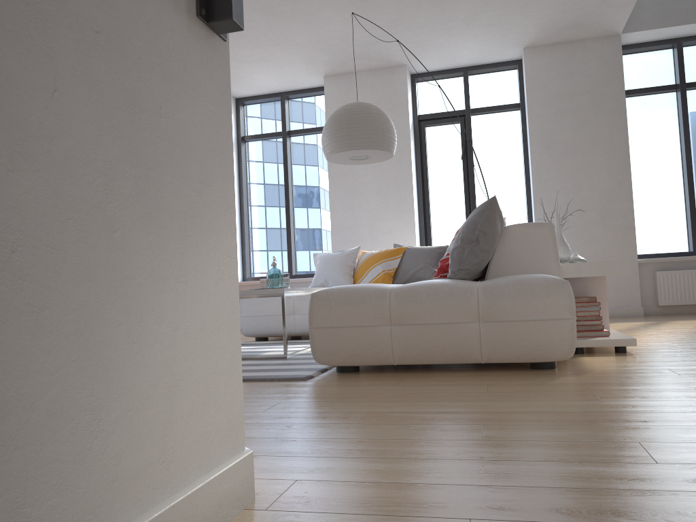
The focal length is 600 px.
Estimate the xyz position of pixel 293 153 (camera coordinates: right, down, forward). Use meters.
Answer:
(-0.70, -1.38, 7.76)

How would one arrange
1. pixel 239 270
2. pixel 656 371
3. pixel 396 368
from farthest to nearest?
pixel 239 270 → pixel 396 368 → pixel 656 371

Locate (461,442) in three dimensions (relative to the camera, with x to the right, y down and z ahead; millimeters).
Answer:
(290, 465, 1546)

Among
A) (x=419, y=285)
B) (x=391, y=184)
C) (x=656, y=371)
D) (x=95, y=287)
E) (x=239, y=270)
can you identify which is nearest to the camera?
(x=95, y=287)

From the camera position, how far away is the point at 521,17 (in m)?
5.89

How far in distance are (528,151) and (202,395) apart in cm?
646

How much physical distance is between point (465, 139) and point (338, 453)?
6175 mm

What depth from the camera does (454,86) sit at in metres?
7.29

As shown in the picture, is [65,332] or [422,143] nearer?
[65,332]

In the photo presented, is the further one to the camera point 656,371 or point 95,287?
point 656,371

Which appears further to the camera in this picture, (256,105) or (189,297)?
(256,105)

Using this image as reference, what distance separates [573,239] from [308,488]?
19.1ft

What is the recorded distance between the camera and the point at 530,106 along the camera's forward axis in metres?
6.61

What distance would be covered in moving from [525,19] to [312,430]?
213 inches

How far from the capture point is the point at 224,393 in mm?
1115

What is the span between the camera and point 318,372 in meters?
3.01

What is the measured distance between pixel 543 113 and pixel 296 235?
3278mm

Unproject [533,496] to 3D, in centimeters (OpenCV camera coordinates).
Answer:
(35, 44, 112)

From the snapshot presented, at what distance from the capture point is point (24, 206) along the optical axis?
669 millimetres

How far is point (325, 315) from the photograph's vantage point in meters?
2.94

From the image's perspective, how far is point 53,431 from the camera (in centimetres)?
69

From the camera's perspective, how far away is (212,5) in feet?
3.70

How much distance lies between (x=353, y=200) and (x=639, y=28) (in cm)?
354
